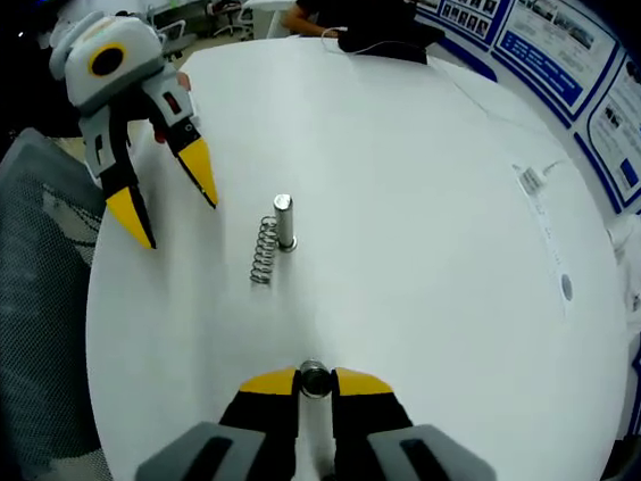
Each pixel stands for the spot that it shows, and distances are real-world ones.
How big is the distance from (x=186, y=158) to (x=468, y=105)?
0.513 metres

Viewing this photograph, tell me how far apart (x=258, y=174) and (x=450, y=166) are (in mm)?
228

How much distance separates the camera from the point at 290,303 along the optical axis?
6.75 inches

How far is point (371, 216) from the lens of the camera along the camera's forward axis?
0.695 ft

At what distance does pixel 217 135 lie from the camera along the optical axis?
247 millimetres

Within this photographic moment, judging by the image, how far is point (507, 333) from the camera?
0.564 ft

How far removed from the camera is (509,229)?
0.230 meters

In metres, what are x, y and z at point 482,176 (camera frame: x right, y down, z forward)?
(0.218, -0.090, 0.263)

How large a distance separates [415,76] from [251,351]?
0.545 metres

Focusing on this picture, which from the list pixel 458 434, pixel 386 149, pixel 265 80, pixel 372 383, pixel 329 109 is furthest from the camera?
pixel 265 80

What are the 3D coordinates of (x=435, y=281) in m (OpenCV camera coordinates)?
(0.100, 0.034, 0.190)

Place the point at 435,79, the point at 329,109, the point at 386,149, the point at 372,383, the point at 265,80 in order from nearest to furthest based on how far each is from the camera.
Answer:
1. the point at 372,383
2. the point at 386,149
3. the point at 329,109
4. the point at 265,80
5. the point at 435,79

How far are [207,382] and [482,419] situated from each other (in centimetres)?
23.8

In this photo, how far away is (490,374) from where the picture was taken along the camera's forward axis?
0.154 metres

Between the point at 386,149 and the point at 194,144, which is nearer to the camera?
the point at 194,144

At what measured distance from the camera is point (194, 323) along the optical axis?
15.6cm

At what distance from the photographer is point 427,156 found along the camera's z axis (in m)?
0.262

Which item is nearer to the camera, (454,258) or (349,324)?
(349,324)

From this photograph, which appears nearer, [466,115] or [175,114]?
[175,114]

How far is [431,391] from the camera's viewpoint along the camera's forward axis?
14.7cm

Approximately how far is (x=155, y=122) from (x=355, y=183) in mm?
188

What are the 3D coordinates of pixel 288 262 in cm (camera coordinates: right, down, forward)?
(-2.5, 1.7, 18.6)

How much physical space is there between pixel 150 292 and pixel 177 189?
0.350 ft
